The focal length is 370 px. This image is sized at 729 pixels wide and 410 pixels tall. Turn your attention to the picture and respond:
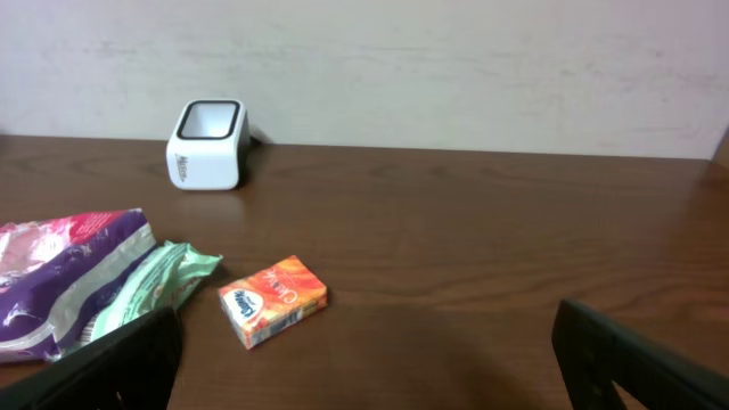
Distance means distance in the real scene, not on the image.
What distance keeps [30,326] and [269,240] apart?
0.201m

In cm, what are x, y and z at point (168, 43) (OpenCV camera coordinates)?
(-28.8, -23.8, 54.6)

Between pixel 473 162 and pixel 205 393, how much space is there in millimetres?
472

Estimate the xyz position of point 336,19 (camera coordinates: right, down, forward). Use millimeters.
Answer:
(-35, -260, 521)

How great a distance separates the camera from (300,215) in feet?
1.428

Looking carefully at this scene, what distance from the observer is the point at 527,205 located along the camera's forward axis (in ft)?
1.530

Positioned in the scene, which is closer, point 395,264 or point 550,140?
point 395,264

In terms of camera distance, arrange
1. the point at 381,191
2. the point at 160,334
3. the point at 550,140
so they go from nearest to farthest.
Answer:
1. the point at 160,334
2. the point at 381,191
3. the point at 550,140

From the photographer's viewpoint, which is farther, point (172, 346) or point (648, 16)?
point (648, 16)

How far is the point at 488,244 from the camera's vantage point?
0.396m

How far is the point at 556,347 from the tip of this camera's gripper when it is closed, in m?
0.051

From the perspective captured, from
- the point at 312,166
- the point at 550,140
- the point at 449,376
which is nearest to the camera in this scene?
the point at 449,376

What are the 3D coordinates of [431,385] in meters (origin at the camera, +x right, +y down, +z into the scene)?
(0.049, 0.126, 0.255)

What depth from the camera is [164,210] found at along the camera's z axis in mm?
439

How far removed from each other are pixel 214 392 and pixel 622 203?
51.2 centimetres

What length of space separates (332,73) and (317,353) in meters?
0.419

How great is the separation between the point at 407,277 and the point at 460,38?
14.47 inches

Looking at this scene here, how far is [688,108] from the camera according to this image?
1.850 feet

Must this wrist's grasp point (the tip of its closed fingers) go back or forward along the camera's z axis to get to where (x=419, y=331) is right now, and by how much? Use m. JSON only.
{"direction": "forward", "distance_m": 0.200}

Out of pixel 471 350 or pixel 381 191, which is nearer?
pixel 471 350

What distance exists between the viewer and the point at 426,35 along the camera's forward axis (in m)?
0.526

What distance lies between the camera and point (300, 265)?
1.047ft

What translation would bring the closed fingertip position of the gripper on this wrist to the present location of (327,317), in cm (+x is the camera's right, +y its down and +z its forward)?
(-2.8, 5.9, 21.0)

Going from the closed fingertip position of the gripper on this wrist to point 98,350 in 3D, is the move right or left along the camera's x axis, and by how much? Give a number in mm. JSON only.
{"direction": "left", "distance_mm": 50}

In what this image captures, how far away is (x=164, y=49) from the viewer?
0.550 meters

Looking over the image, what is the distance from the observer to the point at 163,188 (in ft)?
1.590

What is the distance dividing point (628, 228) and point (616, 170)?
17.5 centimetres
